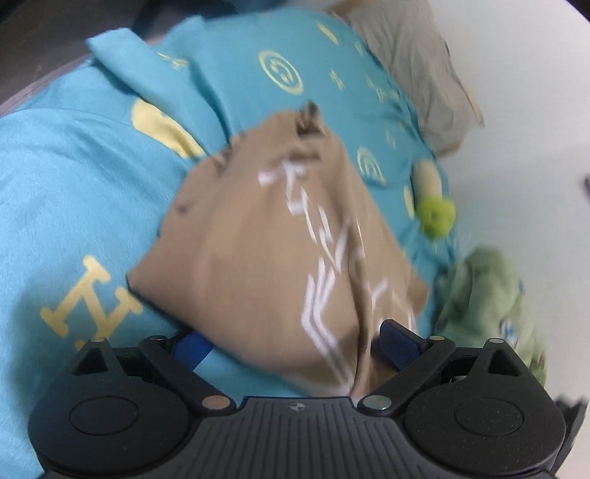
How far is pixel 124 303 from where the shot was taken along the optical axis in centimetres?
12.2

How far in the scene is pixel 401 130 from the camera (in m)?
0.677

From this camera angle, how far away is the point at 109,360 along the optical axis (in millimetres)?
69

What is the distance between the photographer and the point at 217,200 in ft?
0.442

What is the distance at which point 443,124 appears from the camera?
90.6cm

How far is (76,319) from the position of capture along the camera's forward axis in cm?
10.1

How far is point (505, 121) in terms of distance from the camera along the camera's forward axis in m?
0.936

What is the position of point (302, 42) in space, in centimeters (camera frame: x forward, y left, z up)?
(38.8, -0.9, 39.0)

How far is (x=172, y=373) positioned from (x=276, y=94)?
303 millimetres

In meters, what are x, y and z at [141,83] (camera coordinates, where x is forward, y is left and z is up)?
(0.142, 0.110, 0.122)

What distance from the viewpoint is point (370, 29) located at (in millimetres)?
697

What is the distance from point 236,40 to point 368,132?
0.299 m

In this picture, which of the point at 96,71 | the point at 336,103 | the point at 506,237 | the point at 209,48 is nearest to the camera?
the point at 96,71

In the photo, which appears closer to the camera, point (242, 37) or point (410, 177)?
point (242, 37)

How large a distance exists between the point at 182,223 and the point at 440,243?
2.409ft

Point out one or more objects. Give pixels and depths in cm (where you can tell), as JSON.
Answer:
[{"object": "tan shirt", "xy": [258, 240]}, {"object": "grey pillow", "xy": [406, 55], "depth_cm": 73.6}]

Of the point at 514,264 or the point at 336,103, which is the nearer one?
the point at 336,103

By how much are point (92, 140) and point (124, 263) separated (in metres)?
0.079
